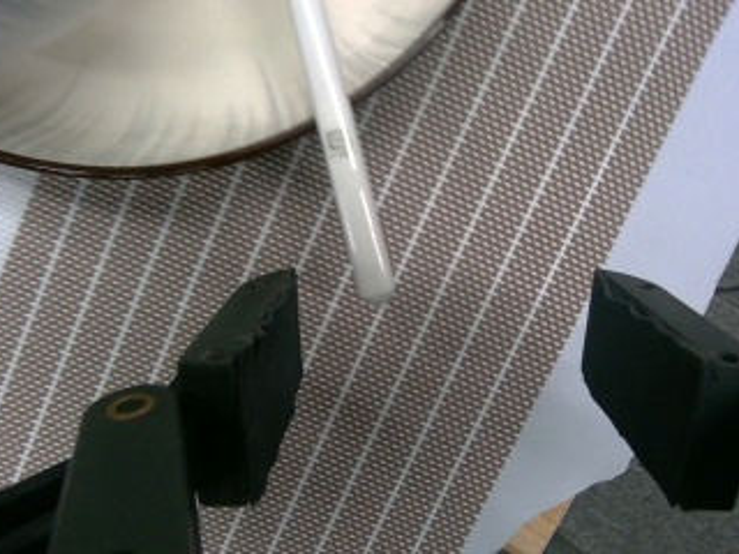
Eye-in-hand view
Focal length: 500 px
Prompt: The white chopstick seen at (x=345, y=162) vs the striped placemat seen at (x=509, y=162): is the first one farther from the camera?
Options: No | Yes
Response: No

Prompt: Would you say the point at (x=294, y=162) lies more than 200 mm from where the camera is?
Options: Yes | No
Response: No

Prompt: What depth would a depth sensor at the camera report for the plate seen at (x=139, y=79)?
Options: 230 mm | 129 mm
Response: 129 mm

Prompt: Tell me the distance between the striped placemat seen at (x=509, y=162) and the plate seen at (x=139, y=79).
Options: 54 mm | 29 mm | 98 mm
Response: 98 mm

Prompt: I'm trying to figure out how much farther back the point at (x=467, y=455) is than the point at (x=435, y=24). Any idea?
Options: 21 mm | 41 mm | 80 mm
Response: 41 mm

Prompt: Estimate depth: the point at (x=548, y=79).
Options: 61 mm | 131 mm | 89 mm | 41 mm
Response: 131 mm

Prompt: How far away does the point at (x=202, y=58) sit from the point where this was shot?
Options: 61 mm | 129 mm
Response: 129 mm

Prompt: Estimate how far from the lens the point at (x=719, y=111) is.
Options: 317 mm | 129 mm | 203 mm | 496 mm
Response: 129 mm

